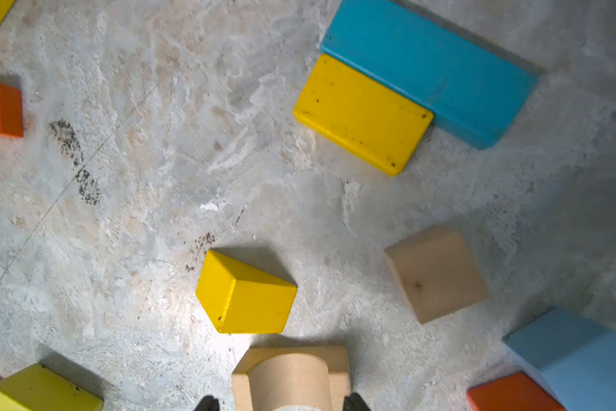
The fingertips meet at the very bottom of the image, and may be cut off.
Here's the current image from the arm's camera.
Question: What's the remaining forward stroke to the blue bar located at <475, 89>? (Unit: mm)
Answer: 80

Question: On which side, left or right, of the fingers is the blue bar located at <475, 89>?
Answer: right

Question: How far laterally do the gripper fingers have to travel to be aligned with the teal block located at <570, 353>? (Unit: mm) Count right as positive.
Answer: 124

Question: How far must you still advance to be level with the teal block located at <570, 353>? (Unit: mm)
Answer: 27

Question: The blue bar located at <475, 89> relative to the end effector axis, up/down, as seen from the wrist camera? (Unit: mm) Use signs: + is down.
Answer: -90

